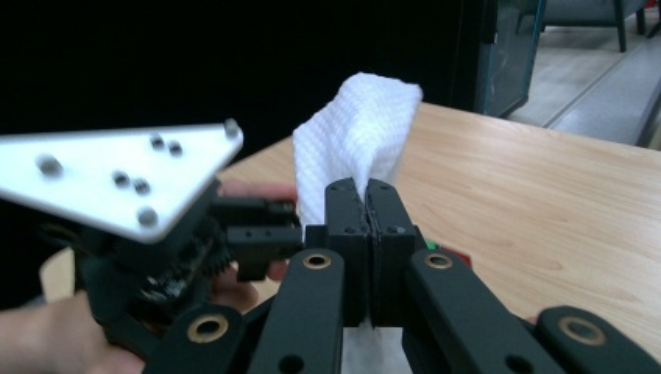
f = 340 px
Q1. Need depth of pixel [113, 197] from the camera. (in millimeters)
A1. about 103 millimeters

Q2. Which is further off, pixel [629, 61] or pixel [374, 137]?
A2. pixel [629, 61]

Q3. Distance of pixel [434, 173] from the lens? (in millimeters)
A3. about 424 millimeters

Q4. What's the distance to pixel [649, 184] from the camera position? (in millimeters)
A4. about 353 millimeters

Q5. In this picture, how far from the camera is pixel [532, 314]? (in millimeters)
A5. about 255 millimeters

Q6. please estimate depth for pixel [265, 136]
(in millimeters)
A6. about 1052 millimeters

